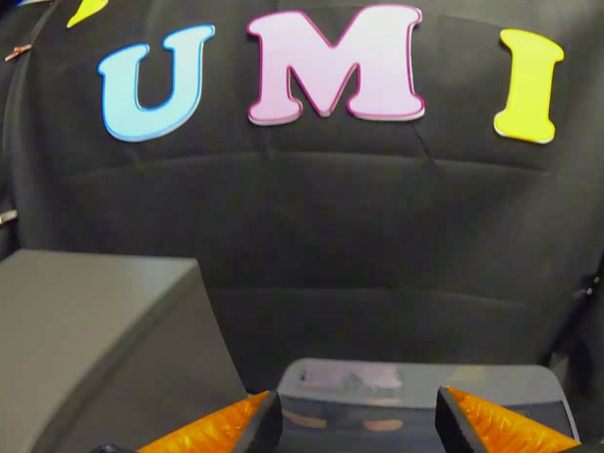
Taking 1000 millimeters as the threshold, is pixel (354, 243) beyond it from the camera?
no
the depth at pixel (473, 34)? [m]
0.445 meters
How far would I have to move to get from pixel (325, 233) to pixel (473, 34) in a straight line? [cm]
58.4 centimeters
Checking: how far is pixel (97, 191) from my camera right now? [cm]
72.5 centimeters
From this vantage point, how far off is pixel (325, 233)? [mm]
665 millimeters
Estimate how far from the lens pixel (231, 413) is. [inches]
4.4 inches
